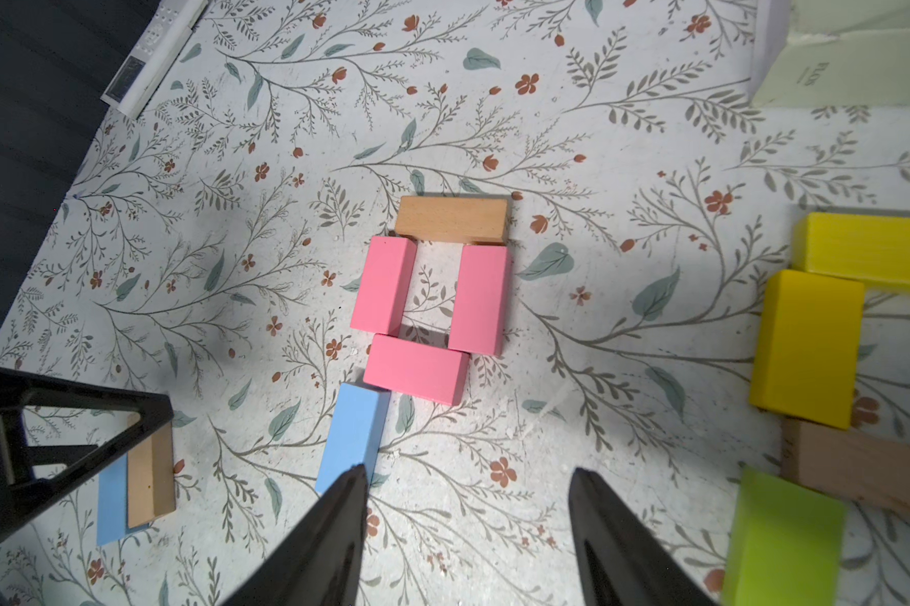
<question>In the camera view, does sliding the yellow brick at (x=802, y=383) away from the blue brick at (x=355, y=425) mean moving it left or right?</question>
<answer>Right.</answer>
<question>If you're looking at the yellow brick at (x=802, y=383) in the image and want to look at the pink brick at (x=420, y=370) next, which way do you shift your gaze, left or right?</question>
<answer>Left.</answer>
